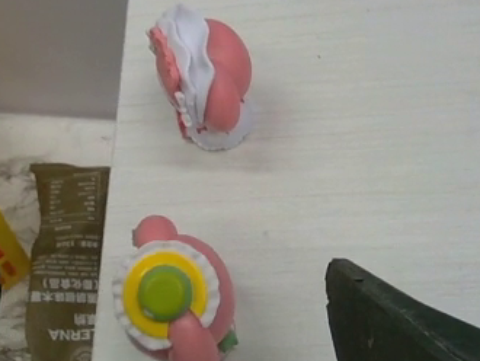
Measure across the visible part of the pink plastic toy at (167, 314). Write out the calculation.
Real span: about 3.8 cm
Edges: (144, 350), (212, 248)
Span in pixels = sqrt((212 - 144)^2 + (350 - 248)^2) = 123 px
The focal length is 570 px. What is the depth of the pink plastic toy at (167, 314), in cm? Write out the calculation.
Distance from the camera = focal length * real span / span in pixels = 570 * 3.8 / 123 = 17.6 cm
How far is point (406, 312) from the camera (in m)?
0.103
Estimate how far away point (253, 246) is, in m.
0.237
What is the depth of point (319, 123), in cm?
26.2
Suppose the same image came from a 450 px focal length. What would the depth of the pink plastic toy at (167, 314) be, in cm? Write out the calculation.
Distance from the camera = focal length * real span / span in pixels = 450 * 3.8 / 123 = 13.9 cm
